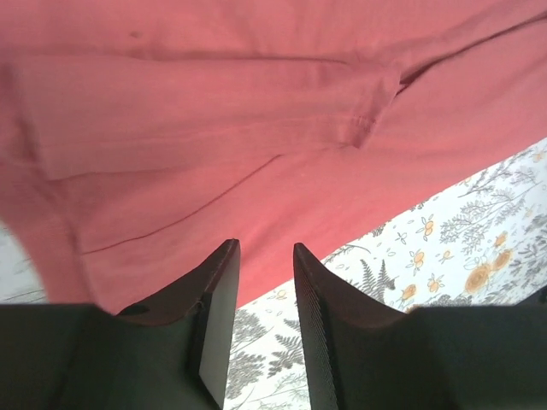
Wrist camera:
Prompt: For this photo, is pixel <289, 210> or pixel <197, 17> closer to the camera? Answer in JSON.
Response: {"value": "pixel <197, 17>"}

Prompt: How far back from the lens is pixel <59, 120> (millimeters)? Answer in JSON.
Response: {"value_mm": 160}

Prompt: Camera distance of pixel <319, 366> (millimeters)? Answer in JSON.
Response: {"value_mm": 66}

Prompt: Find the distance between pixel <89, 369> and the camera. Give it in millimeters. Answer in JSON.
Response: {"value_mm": 32}

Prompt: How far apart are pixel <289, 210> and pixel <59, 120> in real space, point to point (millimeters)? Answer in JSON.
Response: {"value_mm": 151}

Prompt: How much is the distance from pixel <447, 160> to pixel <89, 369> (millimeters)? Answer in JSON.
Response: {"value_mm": 324}

